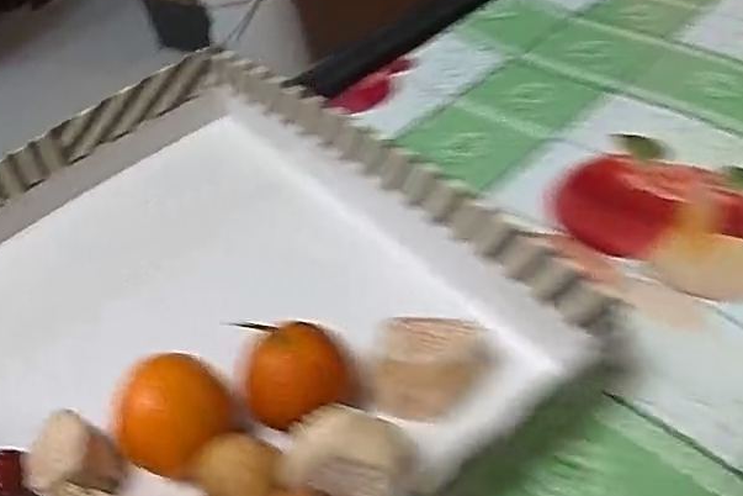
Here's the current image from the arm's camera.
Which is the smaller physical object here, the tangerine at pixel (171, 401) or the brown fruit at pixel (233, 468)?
The brown fruit.

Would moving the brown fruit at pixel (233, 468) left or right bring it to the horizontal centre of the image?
Right.

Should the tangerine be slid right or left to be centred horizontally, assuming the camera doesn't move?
Right.

